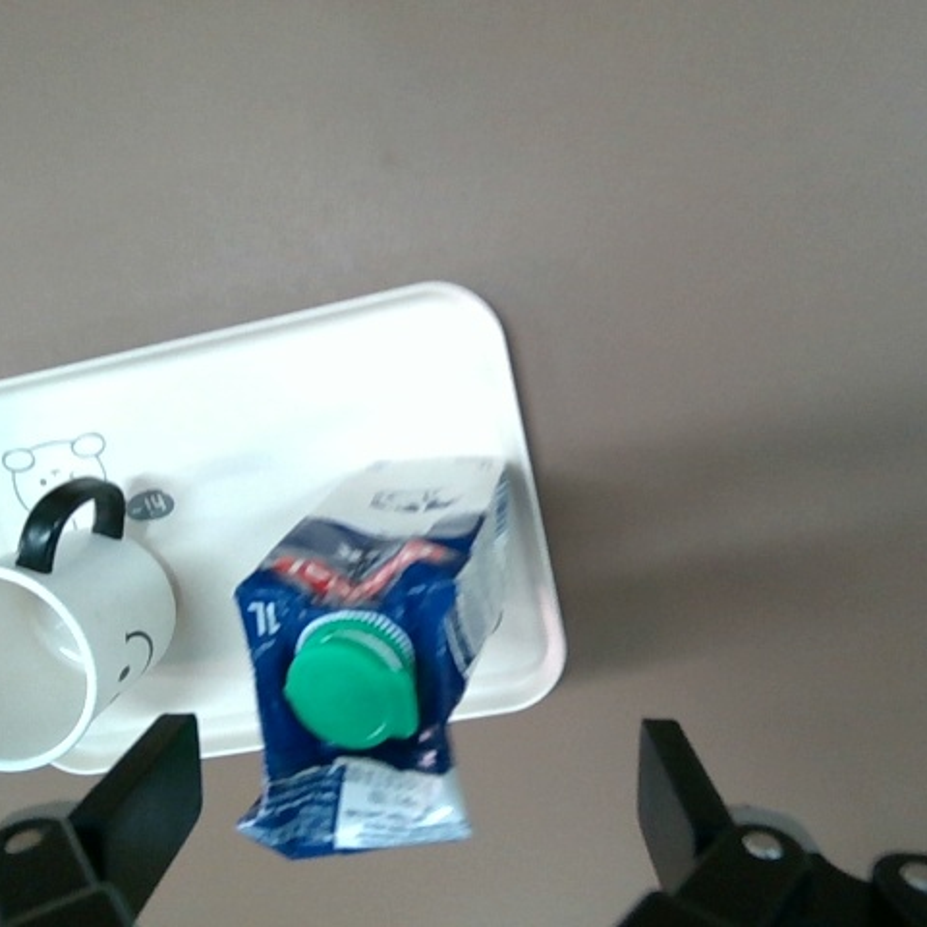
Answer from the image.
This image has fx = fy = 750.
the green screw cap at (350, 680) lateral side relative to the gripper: left
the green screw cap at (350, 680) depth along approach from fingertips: 0.030 m
